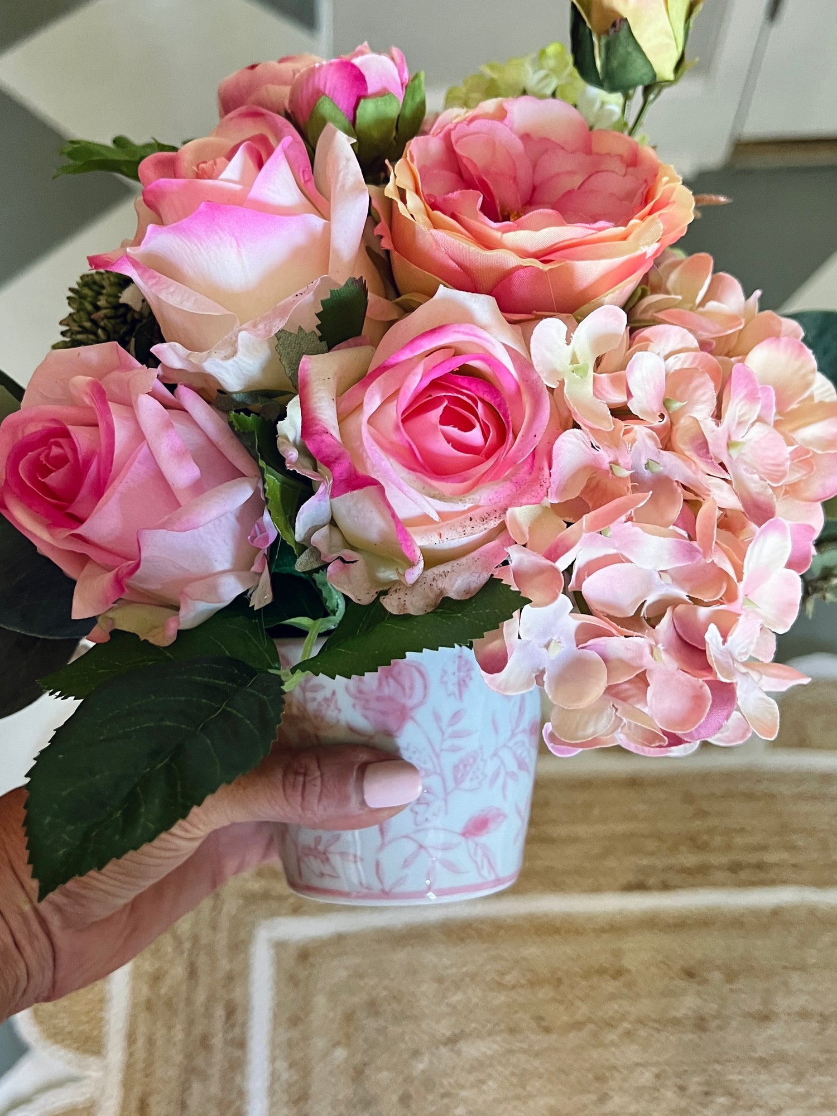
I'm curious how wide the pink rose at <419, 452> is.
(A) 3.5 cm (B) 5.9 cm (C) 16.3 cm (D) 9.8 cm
(D) 9.8 cm
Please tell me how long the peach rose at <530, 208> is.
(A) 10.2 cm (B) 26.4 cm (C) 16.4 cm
(A) 10.2 cm
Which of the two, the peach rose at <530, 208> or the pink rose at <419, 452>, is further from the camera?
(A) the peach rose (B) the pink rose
(A) the peach rose
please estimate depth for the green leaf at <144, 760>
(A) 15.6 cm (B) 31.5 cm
(B) 31.5 cm
